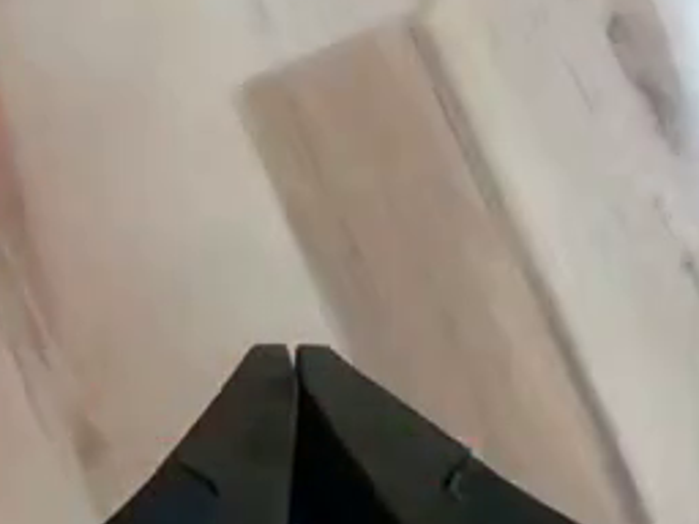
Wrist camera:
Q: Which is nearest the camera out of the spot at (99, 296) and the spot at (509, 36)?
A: spot at (99, 296)
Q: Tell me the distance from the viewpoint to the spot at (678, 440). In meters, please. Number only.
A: 0.19
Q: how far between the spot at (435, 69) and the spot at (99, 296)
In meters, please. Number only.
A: 0.08
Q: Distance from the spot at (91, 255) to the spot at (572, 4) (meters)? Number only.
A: 0.11
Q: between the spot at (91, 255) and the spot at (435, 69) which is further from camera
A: spot at (435, 69)
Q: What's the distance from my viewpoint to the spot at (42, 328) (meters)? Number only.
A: 0.14
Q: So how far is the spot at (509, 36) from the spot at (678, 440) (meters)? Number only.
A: 0.09
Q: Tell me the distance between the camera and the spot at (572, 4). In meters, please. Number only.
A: 0.18
